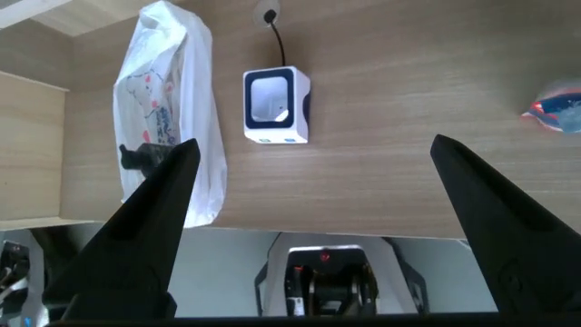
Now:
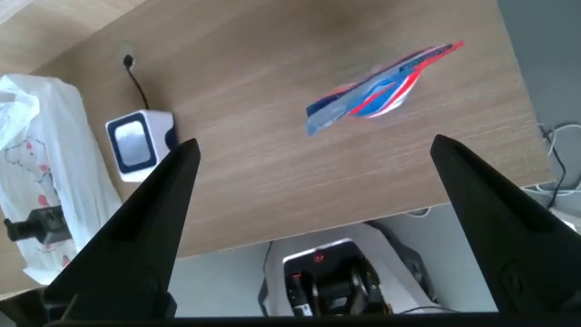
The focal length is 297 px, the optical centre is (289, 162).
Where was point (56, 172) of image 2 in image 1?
[185, 110]
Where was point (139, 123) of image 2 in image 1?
[284, 79]
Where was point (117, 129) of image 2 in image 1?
[255, 81]
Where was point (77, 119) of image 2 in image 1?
[209, 62]
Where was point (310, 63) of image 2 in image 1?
[491, 59]
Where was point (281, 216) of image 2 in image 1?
[412, 214]
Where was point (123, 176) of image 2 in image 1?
[246, 131]
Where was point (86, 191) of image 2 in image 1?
[203, 137]
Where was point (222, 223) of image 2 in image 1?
[338, 206]
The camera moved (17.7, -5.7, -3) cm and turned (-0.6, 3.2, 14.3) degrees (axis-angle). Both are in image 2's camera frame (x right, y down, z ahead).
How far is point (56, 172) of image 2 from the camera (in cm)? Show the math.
Same point in image 1: (185, 110)
Lens distortion: small
Without the rotation = (185, 110) rotated by (0.6, -3.2, -14.3) degrees = (156, 136)
Shift in x = 156 - 56 = 100 px
Pixels from centre = 156 - 289 = -133 px
Depth = (focal length * move right - pixels from centre * move ahead) / shift = (297 * 17.7 - (-133) * (-3)) / 100 = (5256.9 - 399) / 100 = 4857.9 / 100 = 48.6 cm
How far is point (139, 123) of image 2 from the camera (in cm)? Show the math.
Same point in image 1: (284, 79)
Lens distortion: small
Without the rotation = (284, 79) rotated by (0.6, -3.2, -14.3) degrees = (247, 81)
Shift in x = 247 - 139 = 108 px
Pixels from centre = 247 - 289 = -42 px
Depth = (focal length * move right - pixels from centre * move ahead) / shift = (297 * 17.7 - (-42) * (-3)) / 108 = (5256.9 - 126) / 108 = 5130.9 / 108 = 47.5 cm
